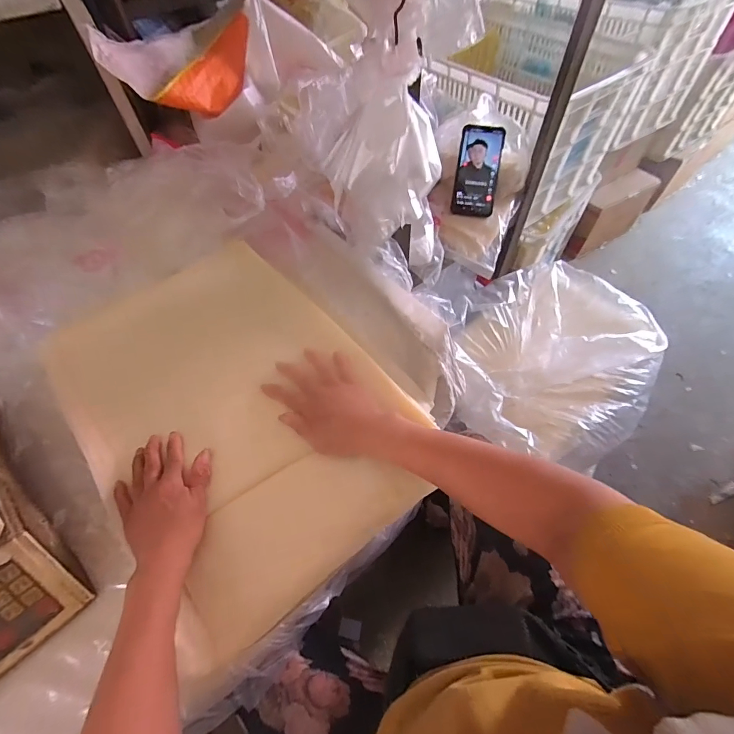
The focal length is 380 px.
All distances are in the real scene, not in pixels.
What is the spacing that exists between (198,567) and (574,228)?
59.31 inches

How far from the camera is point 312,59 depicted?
0.788 m

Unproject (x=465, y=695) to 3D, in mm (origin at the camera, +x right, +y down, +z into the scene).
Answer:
(88, 294, 337)

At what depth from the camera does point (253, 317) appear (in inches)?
21.66

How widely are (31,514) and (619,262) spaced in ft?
5.733

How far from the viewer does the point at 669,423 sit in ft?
3.541

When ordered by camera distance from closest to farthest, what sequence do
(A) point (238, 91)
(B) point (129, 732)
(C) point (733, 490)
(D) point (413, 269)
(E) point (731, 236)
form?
1. (B) point (129, 732)
2. (D) point (413, 269)
3. (A) point (238, 91)
4. (C) point (733, 490)
5. (E) point (731, 236)

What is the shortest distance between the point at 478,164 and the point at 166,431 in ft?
2.206

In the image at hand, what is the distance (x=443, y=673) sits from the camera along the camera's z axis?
0.388 metres

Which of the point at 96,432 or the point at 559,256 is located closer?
the point at 96,432

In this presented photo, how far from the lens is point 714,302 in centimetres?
130.3

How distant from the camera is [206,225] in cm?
58.1

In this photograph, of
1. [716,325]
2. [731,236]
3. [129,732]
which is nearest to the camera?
[129,732]

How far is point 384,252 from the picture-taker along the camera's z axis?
0.544 metres

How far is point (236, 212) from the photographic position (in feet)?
1.914

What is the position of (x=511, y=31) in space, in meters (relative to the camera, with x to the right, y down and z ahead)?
(0.425, -0.984, 1.107)

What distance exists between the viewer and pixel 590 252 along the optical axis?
59.34 inches

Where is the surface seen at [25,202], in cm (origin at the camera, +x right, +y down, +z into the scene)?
(-63.3, -30.5, 69.9)

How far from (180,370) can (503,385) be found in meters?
0.590

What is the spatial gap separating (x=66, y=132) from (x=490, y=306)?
3.484 ft

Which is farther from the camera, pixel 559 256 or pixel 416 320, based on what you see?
pixel 559 256

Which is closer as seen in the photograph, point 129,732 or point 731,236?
point 129,732

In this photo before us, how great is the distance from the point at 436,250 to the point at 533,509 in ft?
1.508
